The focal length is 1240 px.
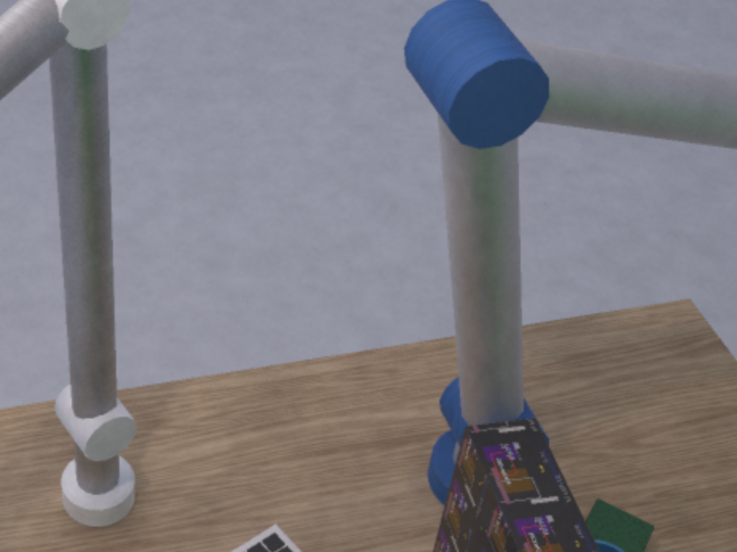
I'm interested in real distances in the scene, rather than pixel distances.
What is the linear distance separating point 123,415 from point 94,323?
0.126 meters

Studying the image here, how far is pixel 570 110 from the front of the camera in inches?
37.25

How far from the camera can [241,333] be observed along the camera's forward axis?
2427 millimetres

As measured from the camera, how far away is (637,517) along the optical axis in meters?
1.256

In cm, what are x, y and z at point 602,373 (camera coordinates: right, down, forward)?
(26.5, 11.0, 145.2)

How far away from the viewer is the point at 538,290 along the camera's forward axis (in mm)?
2624

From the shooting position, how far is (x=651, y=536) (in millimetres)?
1290

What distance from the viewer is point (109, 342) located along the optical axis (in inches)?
41.83

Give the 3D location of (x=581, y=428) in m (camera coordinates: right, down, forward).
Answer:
(0.230, 0.166, 1.385)

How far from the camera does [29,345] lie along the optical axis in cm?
233.2

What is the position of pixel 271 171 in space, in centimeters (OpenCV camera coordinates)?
(-22.2, -24.0, 281.6)

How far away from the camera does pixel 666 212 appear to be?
112.89 inches

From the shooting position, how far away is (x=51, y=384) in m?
2.269
